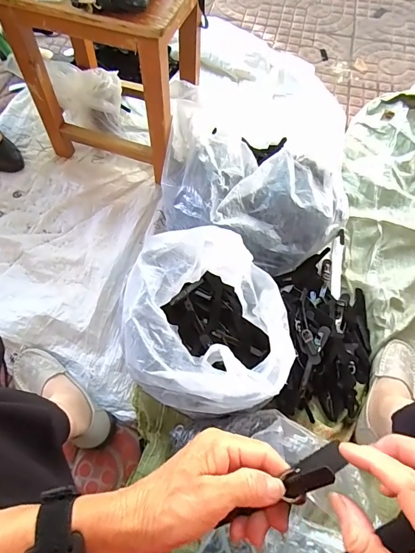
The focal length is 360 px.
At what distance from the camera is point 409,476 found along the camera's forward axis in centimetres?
22.2

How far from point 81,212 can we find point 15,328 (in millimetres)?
288

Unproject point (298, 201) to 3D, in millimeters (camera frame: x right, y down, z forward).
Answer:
(171, -146, 681)

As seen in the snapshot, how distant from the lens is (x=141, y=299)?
535 mm

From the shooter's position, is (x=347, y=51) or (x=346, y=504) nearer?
(x=346, y=504)

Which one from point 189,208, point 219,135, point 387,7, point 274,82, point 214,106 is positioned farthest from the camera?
point 387,7

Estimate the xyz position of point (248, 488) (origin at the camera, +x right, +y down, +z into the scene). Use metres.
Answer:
(0.025, 0.132, 0.241)

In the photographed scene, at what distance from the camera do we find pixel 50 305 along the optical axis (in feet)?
2.30

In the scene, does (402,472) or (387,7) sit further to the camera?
(387,7)

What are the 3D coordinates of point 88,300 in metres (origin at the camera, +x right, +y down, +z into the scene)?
(-0.240, 0.045, 0.716)

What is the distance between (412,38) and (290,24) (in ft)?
1.24

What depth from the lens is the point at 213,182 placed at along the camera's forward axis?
65.8cm

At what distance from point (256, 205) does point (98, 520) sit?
0.56 meters

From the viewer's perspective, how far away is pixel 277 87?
0.99 metres

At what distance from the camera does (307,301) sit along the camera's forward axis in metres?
0.72

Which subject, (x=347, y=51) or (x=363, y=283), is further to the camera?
(x=347, y=51)

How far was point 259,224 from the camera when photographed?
0.69 metres

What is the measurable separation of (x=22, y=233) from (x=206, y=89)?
1.973ft

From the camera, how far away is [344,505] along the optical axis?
9.44 inches

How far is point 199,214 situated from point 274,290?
0.19 m

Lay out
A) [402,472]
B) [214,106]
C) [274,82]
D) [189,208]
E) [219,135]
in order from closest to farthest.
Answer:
[402,472], [189,208], [219,135], [214,106], [274,82]

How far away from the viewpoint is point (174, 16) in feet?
1.74

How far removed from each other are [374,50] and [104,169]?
0.91m
